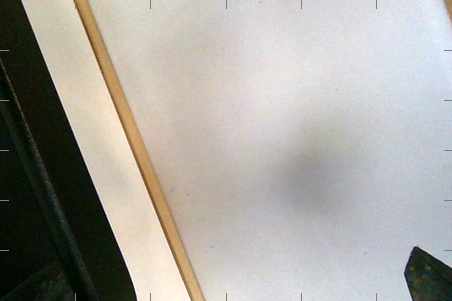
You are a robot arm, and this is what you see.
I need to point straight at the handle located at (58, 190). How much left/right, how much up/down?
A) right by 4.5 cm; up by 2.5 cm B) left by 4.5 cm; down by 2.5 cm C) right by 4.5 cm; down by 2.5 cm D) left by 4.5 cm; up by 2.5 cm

D

